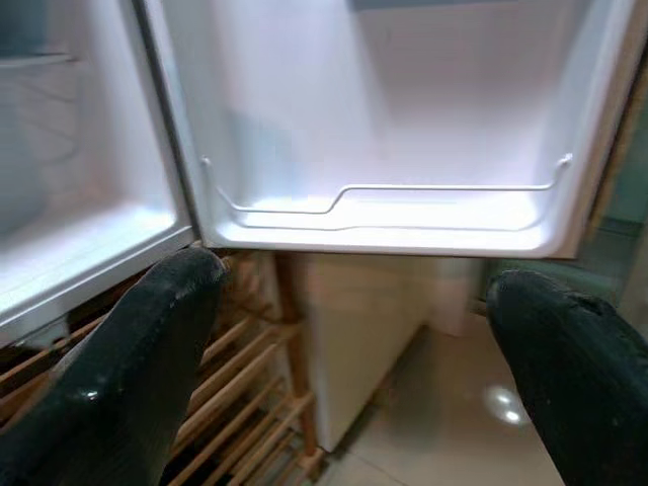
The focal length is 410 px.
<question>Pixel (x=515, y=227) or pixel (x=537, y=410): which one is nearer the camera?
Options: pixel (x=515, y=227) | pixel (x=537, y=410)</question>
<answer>pixel (x=537, y=410)</answer>
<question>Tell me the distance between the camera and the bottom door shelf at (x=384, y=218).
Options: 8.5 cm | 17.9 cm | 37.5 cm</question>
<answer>37.5 cm</answer>
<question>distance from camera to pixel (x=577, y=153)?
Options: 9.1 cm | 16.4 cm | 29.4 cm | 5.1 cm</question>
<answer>29.4 cm</answer>
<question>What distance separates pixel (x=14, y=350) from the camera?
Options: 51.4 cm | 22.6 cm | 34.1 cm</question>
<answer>34.1 cm</answer>
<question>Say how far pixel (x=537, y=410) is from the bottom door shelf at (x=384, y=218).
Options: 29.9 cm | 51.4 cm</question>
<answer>29.9 cm</answer>
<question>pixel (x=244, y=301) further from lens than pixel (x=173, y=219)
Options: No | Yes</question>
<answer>Yes</answer>
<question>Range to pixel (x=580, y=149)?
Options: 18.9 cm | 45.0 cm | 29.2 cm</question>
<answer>29.2 cm</answer>
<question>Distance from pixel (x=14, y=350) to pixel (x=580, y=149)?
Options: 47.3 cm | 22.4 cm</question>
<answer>47.3 cm</answer>
